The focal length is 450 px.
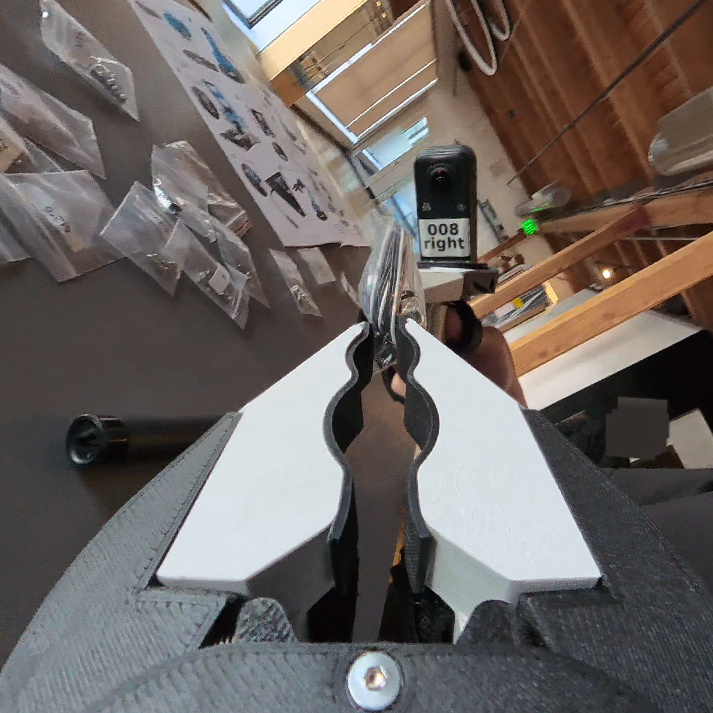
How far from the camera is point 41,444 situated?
0.141 meters

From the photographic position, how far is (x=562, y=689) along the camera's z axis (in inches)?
1.84

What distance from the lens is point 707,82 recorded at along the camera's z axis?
3046mm

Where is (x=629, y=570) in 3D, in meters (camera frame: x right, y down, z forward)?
(0.040, 0.031, 0.062)

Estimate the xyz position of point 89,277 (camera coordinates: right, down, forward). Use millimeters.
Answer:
(-108, -32, 194)

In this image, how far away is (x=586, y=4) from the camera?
404.9 centimetres

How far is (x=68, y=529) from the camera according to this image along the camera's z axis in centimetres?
13.5

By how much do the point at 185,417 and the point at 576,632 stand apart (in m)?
0.169

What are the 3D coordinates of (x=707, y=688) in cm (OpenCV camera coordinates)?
(4.1, 3.9, 4.9)

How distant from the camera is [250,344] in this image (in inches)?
10.92

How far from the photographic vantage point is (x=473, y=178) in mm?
331

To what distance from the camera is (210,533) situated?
0.072 metres

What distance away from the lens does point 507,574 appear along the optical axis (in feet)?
0.205
